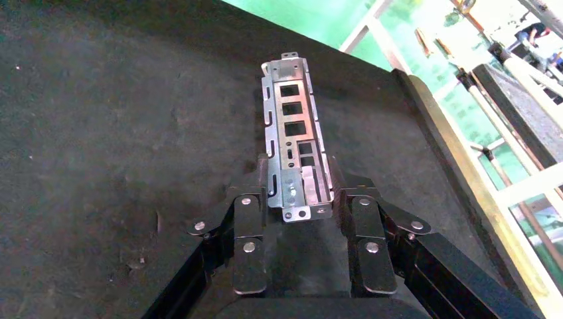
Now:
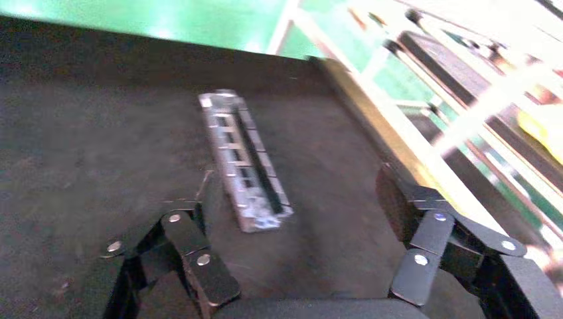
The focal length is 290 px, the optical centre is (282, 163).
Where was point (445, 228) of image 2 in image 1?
on the gripper
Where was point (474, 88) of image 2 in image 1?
[550, 144]
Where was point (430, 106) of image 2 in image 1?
[483, 147]
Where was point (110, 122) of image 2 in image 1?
[204, 92]
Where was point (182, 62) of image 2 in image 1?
[277, 47]
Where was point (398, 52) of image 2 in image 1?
[470, 85]
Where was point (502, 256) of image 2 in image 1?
on the gripper
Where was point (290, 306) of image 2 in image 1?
on the gripper
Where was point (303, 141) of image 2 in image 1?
[383, 159]
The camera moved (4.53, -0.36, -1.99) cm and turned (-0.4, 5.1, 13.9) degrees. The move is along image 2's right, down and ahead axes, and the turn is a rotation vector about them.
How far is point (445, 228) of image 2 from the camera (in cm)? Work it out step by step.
Match in image 1: it moves with the camera, so can't triangulate
Depth ≈ 10.4 cm
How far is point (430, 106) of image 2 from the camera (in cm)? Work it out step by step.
Match in image 1: (483, 147)
Lens distortion: small
Without the rotation = (483, 147) rotated by (0.4, -5.1, -13.9) degrees = (438, 104)
Disparity in x = 438 − 430 = 8 px, too small to triangulate
Depth ≈ 164.4 cm
